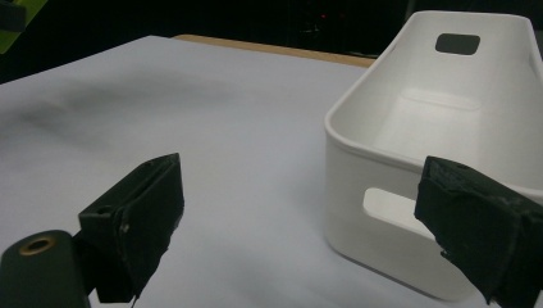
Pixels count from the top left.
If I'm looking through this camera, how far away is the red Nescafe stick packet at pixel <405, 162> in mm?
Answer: Red Nescafe stick packet not visible
